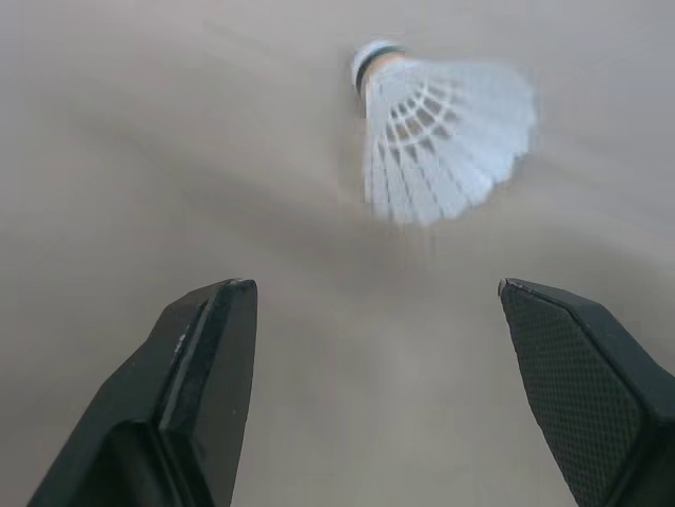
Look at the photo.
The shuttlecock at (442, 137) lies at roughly one hundred eighty-eight millimetres from the camera.
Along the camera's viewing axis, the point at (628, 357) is sixty-four millimetres out.
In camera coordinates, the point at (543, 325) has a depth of eighty-two millimetres.
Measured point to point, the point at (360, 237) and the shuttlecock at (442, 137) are sixty-five millimetres apart.
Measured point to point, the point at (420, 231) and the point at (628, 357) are one hundred eleven millimetres apart.
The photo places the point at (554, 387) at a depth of seventy-eight millimetres.
